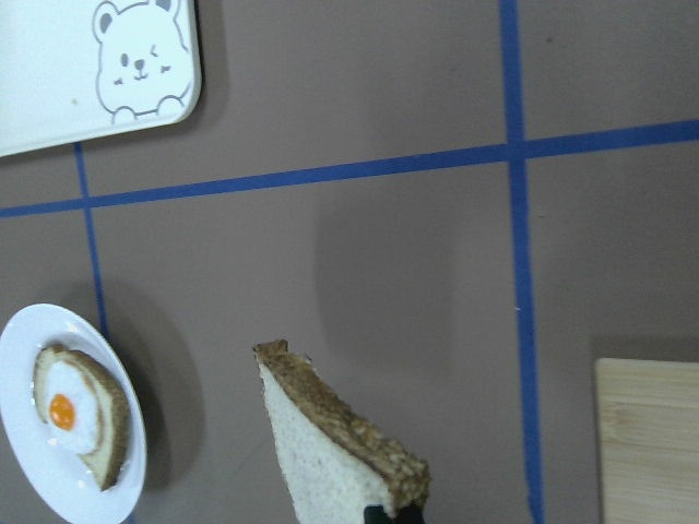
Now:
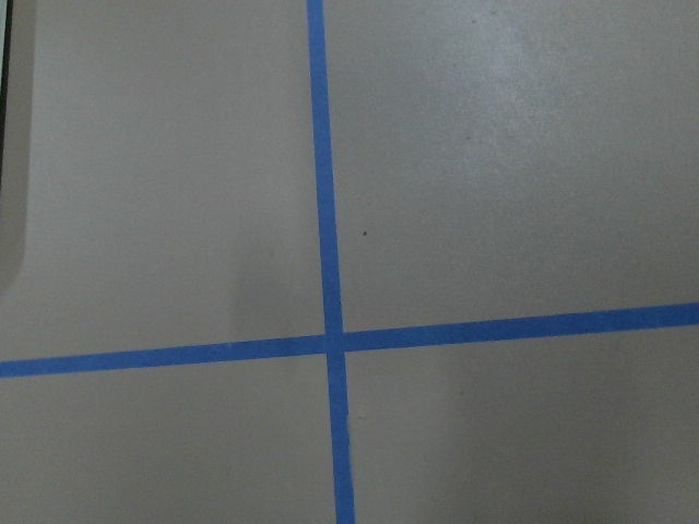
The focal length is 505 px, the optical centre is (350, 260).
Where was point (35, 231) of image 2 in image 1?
[237, 68]
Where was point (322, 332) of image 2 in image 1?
[505, 141]
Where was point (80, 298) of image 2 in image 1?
[283, 124]
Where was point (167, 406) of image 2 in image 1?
[366, 211]
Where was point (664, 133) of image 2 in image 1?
out of view
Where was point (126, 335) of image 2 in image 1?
[325, 154]
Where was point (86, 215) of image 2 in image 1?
[280, 48]
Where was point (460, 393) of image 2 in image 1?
[640, 190]
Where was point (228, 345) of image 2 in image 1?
[416, 157]
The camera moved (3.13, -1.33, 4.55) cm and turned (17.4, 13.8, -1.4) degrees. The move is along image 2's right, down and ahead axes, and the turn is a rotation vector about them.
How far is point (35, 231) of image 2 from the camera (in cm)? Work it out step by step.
In image 1: (237, 68)
Lens distortion: small
Without the rotation = (237, 68) rotated by (-17.4, -13.8, 1.4) degrees = (115, 218)
Shift in x = 115 - 35 = 80 px
Pixels from centre = 115 - 350 = -235 px
Depth = (focal length × move right - pixels from centre × move ahead) / shift = (505 × 3.13 - (-235) × 4.55) / 80 = (1580.65 - (-1069.25)) / 80 = 2649.9 / 80 = 33.1 cm
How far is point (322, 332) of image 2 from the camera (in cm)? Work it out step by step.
In image 1: (505, 141)
Lens distortion: small
Without the rotation = (505, 141) rotated by (-17.4, -13.8, 1.4) degrees = (377, 301)
Shift in x = 377 - 322 = 55 px
Pixels from centre = 377 - 350 = 27 px
Depth = (focal length × move right - pixels from centre × move ahead) / shift = (505 × 3.13 - 27 × 4.55) / 55 = (1580.65 - 122.85) / 55 = 1457.8 / 55 = 26.5 cm
